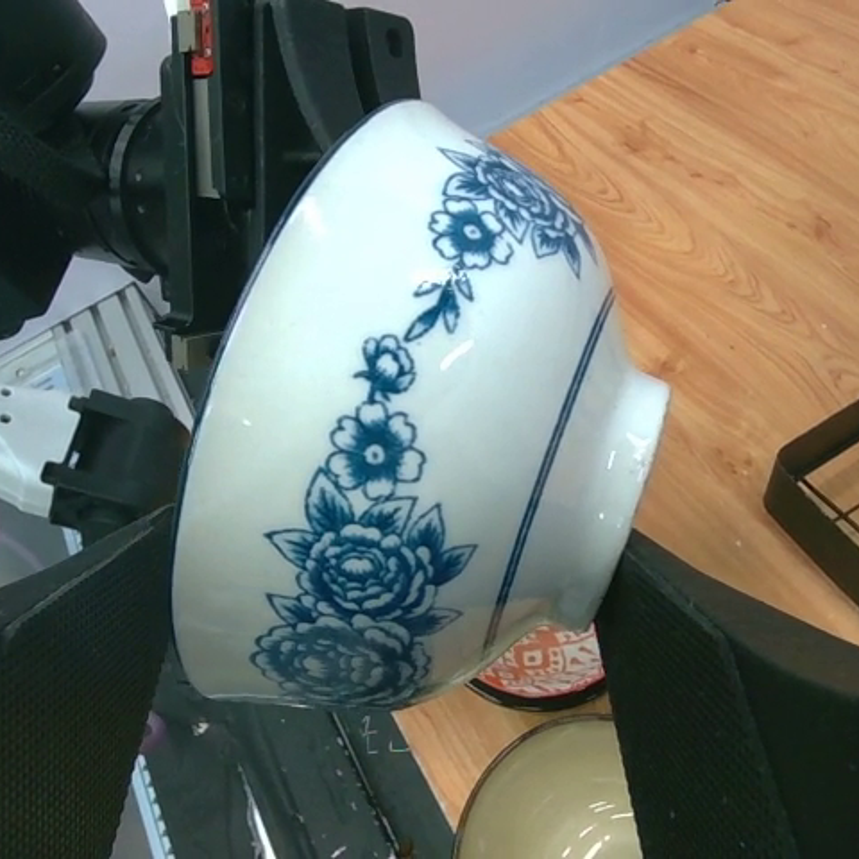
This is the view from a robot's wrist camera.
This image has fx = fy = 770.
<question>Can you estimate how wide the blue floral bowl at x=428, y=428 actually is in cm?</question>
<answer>That'd be about 6.4 cm.</answer>
